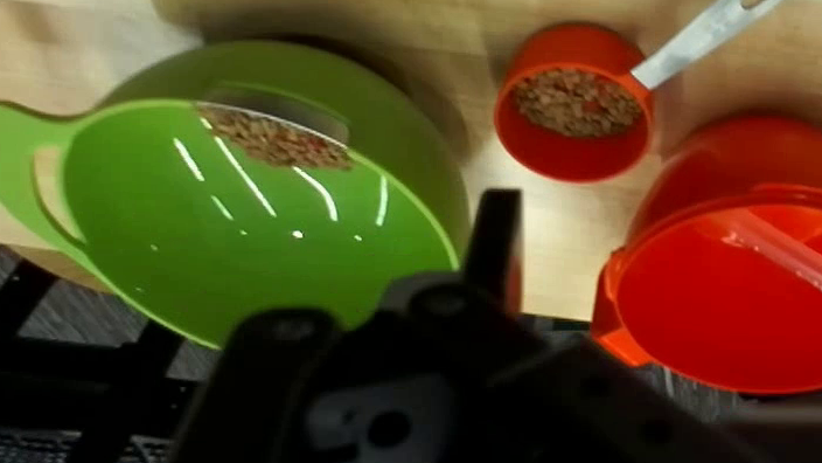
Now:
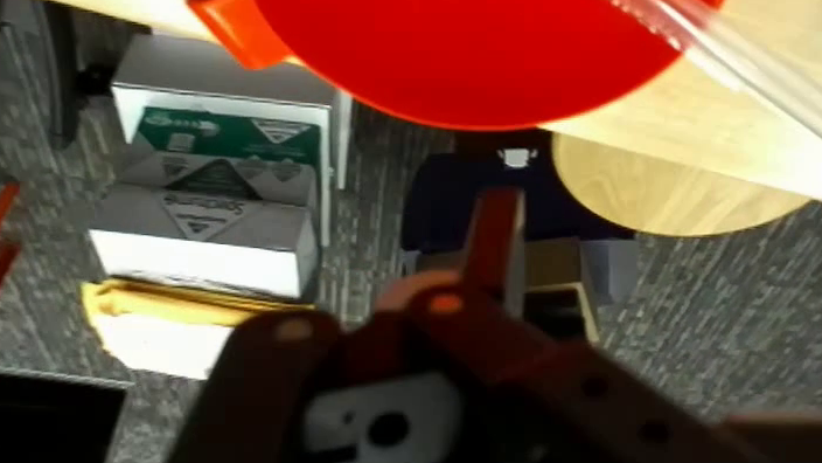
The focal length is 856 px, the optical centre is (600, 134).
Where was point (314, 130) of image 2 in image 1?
hidden
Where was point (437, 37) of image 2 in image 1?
[743, 329]
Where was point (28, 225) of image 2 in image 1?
hidden
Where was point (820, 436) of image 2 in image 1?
on the gripper
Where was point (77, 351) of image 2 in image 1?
out of view
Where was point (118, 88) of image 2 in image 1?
hidden
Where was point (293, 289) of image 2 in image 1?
hidden
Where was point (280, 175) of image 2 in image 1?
hidden
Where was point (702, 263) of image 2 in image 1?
out of view
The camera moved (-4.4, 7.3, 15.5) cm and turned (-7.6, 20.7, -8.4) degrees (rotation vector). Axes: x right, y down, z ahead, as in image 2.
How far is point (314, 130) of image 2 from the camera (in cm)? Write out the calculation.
Match in image 1: hidden, so can't triangulate
Estimated depth ≈ 170.2 cm
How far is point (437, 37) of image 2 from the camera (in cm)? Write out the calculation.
Match in image 1: (743, 329)
Lens distortion: small
With the camera's turn undone = (743, 329) rotated by (7.6, -20.7, 8.4) degrees = (410, 209)
Disparity in y = 209 - 37 = 172 px
Pixels from centre = 209 - 134 = 75 px
Depth = (focal length * move down - pixels from centre * move ahead) / disparity = (856 * 7.3 - 75 * 15.5) / 172 = (6248.8 - 1162.5) / 172 = 5086.3 / 172 = 29.6 cm
